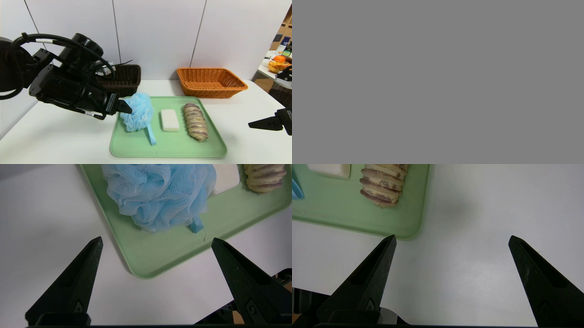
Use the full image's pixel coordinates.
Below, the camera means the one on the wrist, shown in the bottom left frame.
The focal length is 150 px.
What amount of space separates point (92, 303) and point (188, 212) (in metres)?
0.210

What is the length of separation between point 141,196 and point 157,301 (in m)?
0.196

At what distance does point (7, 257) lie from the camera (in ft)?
0.687

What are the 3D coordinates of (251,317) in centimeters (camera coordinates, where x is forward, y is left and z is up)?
(7.8, -5.7, -3.8)

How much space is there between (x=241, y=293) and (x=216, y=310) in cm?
27.2

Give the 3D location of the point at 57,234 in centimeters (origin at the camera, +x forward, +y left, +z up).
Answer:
(22.2, 13.4, 1.9)

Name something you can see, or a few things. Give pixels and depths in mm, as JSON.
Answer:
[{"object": "bread loaf", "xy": [264, 175], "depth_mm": 256}, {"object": "bath pouf", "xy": [159, 196], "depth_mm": 163}, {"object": "soap bar", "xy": [227, 177], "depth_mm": 247}]

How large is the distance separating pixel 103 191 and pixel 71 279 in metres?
0.185

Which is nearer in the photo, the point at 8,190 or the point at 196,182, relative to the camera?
the point at 196,182

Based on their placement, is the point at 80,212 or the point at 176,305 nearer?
the point at 80,212

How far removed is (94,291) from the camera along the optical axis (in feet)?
0.805

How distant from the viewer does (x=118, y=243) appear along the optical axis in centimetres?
24.1

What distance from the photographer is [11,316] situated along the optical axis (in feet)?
0.721

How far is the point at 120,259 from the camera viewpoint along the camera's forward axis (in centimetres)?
25.0

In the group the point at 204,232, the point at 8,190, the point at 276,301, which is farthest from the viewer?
the point at 204,232

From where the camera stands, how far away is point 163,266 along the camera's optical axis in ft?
0.877

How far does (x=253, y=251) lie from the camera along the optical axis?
31.6cm

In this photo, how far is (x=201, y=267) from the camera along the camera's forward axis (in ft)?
0.950
